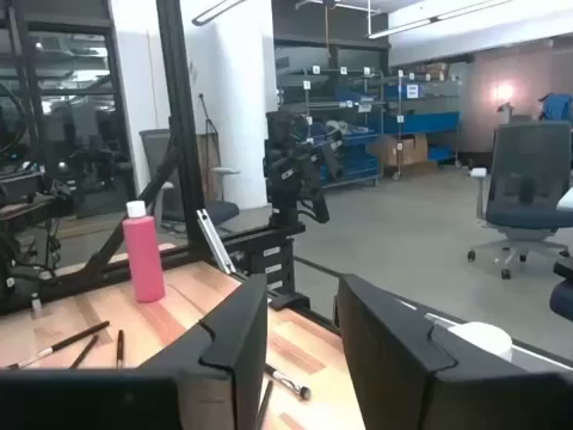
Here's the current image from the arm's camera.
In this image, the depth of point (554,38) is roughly 4.09 m.
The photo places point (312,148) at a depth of 0.80 m.
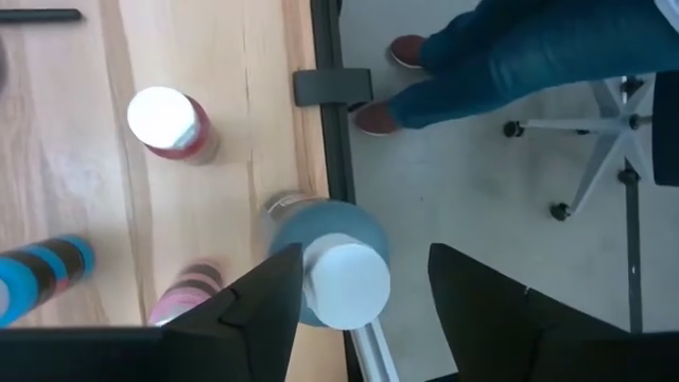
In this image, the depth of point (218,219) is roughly 0.25 m.
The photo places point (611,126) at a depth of 1.15 m.
